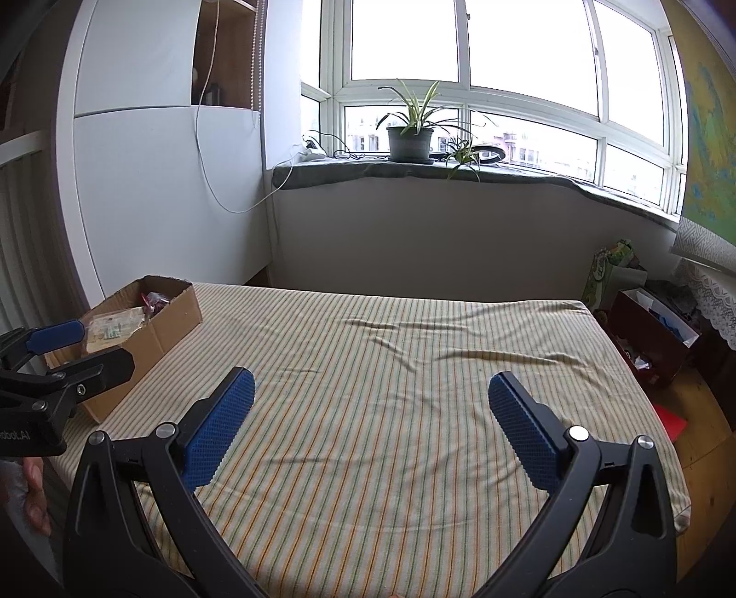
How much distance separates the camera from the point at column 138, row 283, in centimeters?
39.7 cm
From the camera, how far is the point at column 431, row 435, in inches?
9.3 in
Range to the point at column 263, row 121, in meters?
0.739 m
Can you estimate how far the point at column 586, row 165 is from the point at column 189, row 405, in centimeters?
199.5 cm
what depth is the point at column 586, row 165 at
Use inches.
47.7 in
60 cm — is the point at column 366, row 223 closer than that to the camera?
nope
